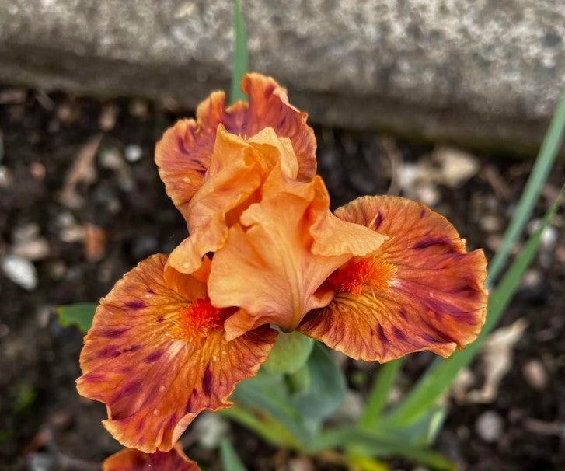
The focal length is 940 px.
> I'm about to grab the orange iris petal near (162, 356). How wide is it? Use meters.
0.037
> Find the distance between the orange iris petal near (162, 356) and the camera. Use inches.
7.9
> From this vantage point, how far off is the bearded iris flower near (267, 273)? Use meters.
0.192
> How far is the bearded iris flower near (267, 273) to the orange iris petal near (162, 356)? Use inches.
1.2
